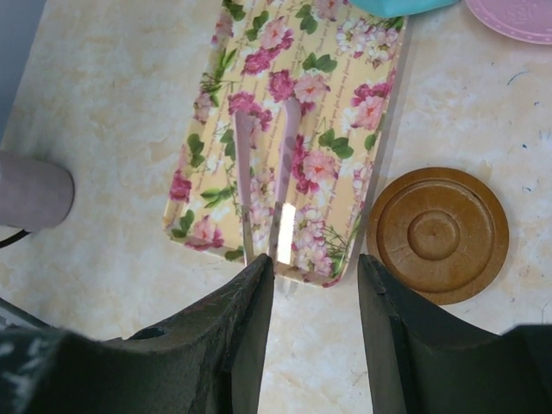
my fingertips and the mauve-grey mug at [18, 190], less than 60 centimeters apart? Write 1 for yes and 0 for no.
1
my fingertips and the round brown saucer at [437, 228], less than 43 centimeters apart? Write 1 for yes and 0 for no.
1
